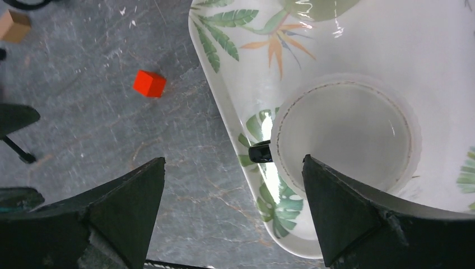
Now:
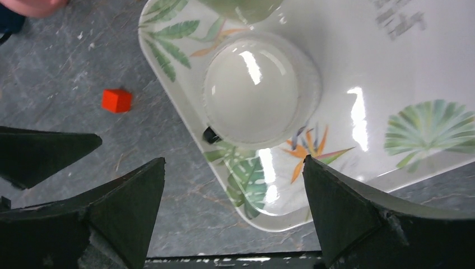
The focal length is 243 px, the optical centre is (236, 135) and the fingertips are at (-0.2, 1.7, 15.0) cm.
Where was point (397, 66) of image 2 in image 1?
out of view
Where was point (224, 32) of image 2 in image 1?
[284, 27]
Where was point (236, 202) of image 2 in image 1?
[265, 216]
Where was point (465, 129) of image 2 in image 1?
out of view
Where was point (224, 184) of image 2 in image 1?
[255, 193]
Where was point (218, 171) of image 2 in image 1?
[249, 178]
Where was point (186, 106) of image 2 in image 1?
[226, 101]
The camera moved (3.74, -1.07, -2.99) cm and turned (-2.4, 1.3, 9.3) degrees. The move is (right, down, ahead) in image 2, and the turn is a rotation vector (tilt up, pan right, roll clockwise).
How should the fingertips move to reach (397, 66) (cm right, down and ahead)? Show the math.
Match in image 1: out of view, so can't triangulate
Depth ≈ 21.6 cm
Right of the camera ≈ 14.5 cm
Down from the camera ≈ -6.2 cm
From the fingertips = (right, down, depth) − fingertips = (14.5, -6.2, 21.6) − (-0.2, 1.7, 15.0) = (14.7, -7.9, 6.6) cm
Between the fingers? no
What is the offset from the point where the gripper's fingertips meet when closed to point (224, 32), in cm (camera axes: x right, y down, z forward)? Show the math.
Match in image 1: (284, 27)
Lens distortion: small
Without the rotation = (284, 27) rotated by (2.4, -1.3, -9.3) degrees = (260, 9)
Shift in x = 260 − 224 = 36 px
Pixels from centre = 260 − 236 = 24 px
Depth = (focal length × move right − pixels from centre × move ahead) ÷ shift = (243 × 3.74 − 24 × (-2.99)) ÷ 36 = (908.82 − (-71.76)) ÷ 36 = 980.58 ÷ 36 = 27.2 cm
Right of the camera = (x − centre x) × depth ÷ focal length = (224 − 236) × 27.2 ÷ 243 = -1.3 cm
Down from the camera = (y − centre y) × depth ÷ focal length = (32 − 135) × 27.2 ÷ 243 = -11.5 cm
From the fingertips = (right, down, depth) − fingertips = (-1.3, -11.5, 27.2) − (-0.2, 1.7, 15.0) = (-1.1, -13.2, 12.2) cm
Between the fingers? no
